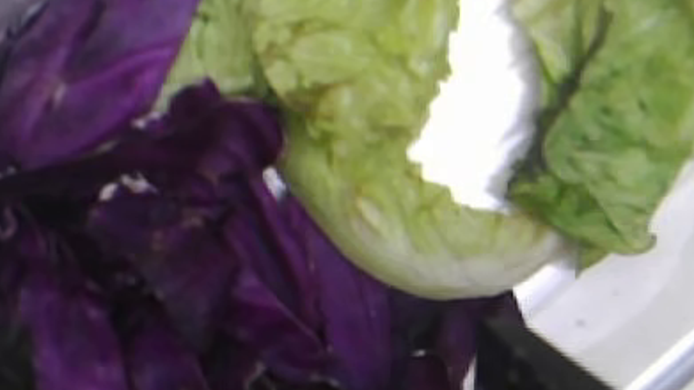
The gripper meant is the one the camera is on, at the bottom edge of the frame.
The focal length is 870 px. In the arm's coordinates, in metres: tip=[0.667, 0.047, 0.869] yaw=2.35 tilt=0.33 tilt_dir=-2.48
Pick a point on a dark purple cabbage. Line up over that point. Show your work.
Dark purple cabbage: pixel (231, 376)
Going straight down, the gripper lands at: (242, 306)
Offset right in the picture: about -0.003 m
Offset up in the picture: about -0.016 m
Picture right, in the arm's axes = (cos(yaw), sin(yaw)) = (cos(2.35), sin(2.35)) = (-0.703, 0.711)
Picture up, in the arm's axes = (-sin(yaw), cos(yaw)) = (-0.711, -0.703)
Move = offset right * picture right + offset up * picture up = -0.003 * (-0.703, 0.711) + (-0.016) * (-0.711, -0.703) = (0.013, 0.009) m
New position = tip + move = (0.667, 0.047) + (0.013, 0.009) = (0.680, 0.056) m
Length of the move = sqrt(0.013^2 + 0.009^2) = 0.016 m
Already lined up (within 0.02 m)? 0.016 < 0.02, so yes
